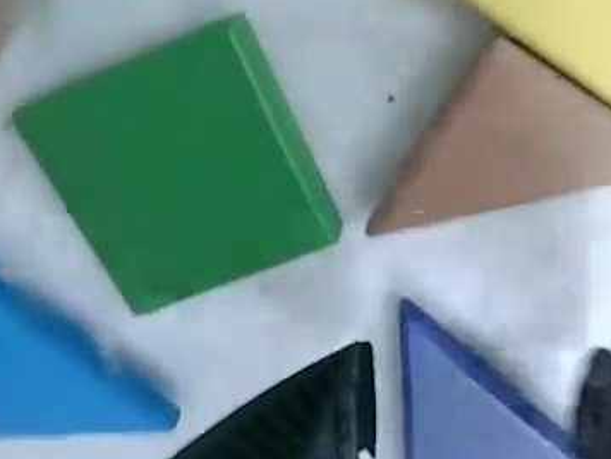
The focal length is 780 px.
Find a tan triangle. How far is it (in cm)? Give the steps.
Position in the image: (508, 146)
Endpoints: (491, 41), (528, 204)
Size in pixels = √((528 - 491)² + (204 - 41)²) = 167 px
Physical size ≈ 2.5 cm
Distance from the camera = focal length × physical size / size in pixels = 780 × 2.5 / 167 = 11.7 cm
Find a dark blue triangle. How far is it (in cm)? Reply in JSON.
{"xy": [472, 458], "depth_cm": 13.4}
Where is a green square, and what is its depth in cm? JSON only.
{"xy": [174, 165], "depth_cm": 11.2}
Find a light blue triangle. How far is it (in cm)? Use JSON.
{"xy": [19, 351], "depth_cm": 12.3}
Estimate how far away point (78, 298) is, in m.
0.129
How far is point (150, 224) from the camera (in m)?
0.115
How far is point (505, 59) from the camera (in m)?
0.108
